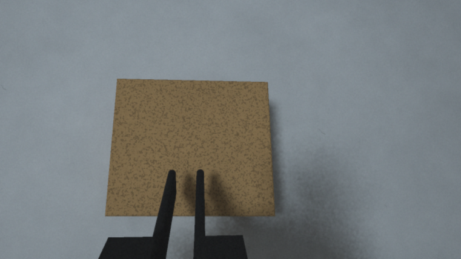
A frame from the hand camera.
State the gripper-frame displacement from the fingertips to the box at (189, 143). 0.0 in right, 0.4 in up and 1.1 in forward
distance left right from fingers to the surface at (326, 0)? 4.7 in right
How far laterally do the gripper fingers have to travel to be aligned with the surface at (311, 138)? 3.6 in right
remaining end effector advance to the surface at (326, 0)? 5.7 in
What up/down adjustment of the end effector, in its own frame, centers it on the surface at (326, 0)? 4.0 in up
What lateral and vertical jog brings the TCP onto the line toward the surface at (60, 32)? 4.2 in left and 2.9 in up
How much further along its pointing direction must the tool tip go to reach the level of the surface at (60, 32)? 4.7 in
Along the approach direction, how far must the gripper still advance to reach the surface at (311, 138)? 3.3 in
